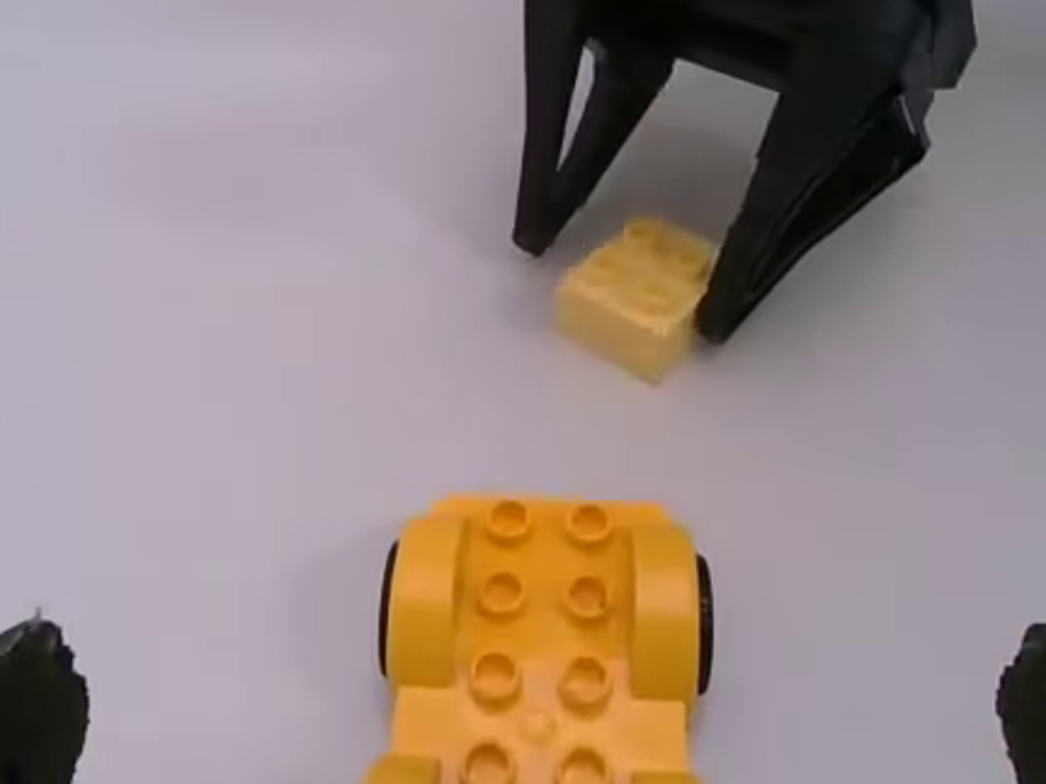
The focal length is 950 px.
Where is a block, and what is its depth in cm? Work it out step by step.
Location: (629, 302)
Edge pixels: (604, 358), (670, 226)
Span in the image = √((670 − 604)² + (358 − 226)²) = 148 px
True span ≈ 4.1 cm
Depth = focal length × true span ÷ span in the image = 950 × 4.1 ÷ 148 = 26.3 cm
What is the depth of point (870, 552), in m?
0.21
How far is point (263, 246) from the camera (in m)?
0.28
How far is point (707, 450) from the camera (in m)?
0.23
